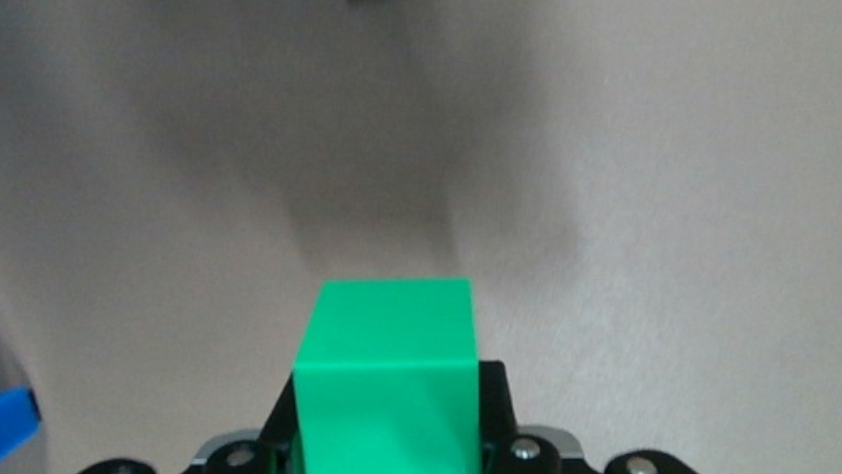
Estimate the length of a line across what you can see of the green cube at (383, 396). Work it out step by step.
Real size: about 3.4 cm
Edges: (298, 399), (478, 393)
Size in pixels = sqrt((478 - 298)^2 + (399 - 393)^2) = 180 px
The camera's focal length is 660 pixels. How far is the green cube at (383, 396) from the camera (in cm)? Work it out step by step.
Depth = focal length * real size / size in pixels = 660 * 3.4 / 180 = 12.5 cm
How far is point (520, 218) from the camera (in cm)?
21.6
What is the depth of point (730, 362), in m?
0.214
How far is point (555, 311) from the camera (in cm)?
21.7
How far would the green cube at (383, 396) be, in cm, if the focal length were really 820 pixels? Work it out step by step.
Depth = focal length * real size / size in pixels = 820 * 3.4 / 180 = 15.5 cm
